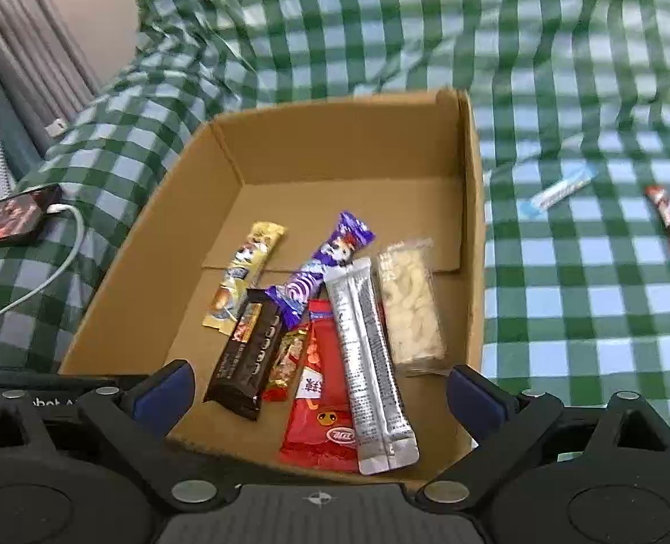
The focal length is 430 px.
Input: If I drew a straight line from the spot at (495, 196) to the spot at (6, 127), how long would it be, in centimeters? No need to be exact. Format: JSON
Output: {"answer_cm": 92}
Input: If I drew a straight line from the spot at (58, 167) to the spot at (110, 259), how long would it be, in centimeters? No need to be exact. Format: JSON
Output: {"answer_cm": 14}
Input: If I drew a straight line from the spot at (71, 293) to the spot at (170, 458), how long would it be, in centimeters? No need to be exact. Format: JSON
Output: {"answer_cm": 38}
